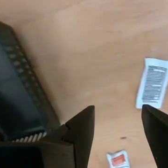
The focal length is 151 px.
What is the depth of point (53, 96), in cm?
18.8
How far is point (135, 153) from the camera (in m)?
0.219
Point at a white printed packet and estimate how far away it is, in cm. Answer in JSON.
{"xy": [154, 83], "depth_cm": 18.1}
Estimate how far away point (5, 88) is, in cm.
18.2
